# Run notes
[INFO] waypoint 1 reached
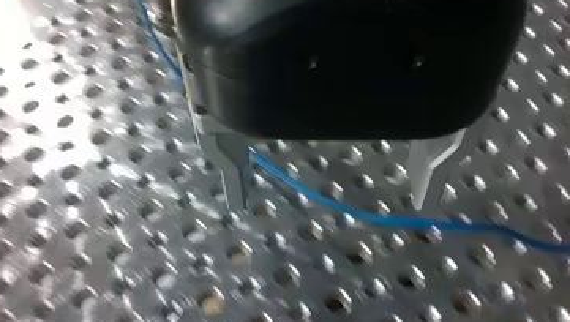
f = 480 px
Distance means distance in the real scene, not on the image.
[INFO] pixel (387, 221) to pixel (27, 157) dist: 0.15 metres
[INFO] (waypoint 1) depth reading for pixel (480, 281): 0.17 metres
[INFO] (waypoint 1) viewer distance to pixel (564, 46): 0.24 metres
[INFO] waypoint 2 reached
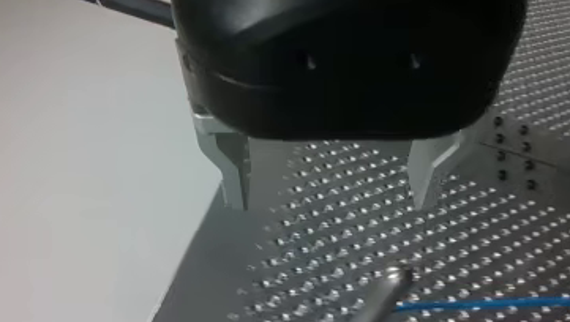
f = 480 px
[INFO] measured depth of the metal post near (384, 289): 0.19 metres
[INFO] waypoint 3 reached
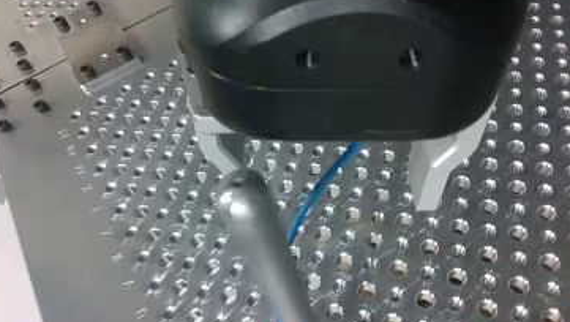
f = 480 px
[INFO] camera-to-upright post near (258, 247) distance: 0.11 metres
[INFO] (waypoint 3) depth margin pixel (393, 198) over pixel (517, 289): 0.04 metres
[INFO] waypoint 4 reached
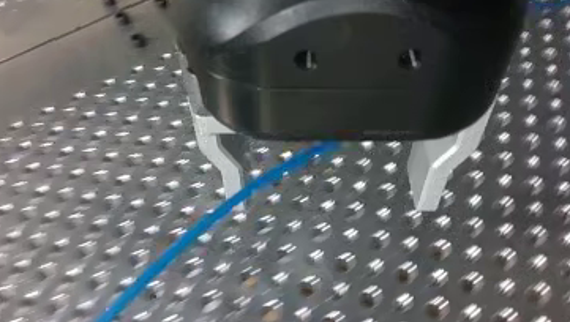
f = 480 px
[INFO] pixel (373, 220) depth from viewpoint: 0.23 metres
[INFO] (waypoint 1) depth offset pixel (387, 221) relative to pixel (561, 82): -0.04 metres
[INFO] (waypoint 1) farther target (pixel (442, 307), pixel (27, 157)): pixel (27, 157)
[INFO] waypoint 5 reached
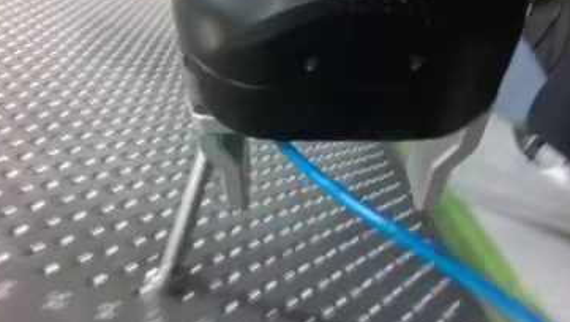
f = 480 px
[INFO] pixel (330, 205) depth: 0.34 metres
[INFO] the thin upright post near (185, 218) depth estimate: 0.21 metres
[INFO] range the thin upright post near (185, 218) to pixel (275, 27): 0.14 metres
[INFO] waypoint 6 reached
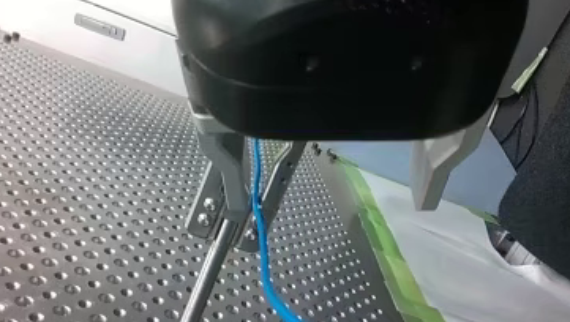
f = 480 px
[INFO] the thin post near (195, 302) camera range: 0.20 metres
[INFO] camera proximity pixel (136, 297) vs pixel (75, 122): pixel (136, 297)
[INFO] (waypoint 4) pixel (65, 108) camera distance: 0.30 metres
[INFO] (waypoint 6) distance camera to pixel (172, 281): 0.33 metres
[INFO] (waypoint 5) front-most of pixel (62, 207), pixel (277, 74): pixel (277, 74)
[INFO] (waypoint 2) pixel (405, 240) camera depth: 0.40 metres
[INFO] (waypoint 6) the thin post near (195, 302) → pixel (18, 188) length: 0.24 metres
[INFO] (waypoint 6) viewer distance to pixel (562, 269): 0.73 metres
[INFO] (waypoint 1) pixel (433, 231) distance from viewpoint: 0.18 metres
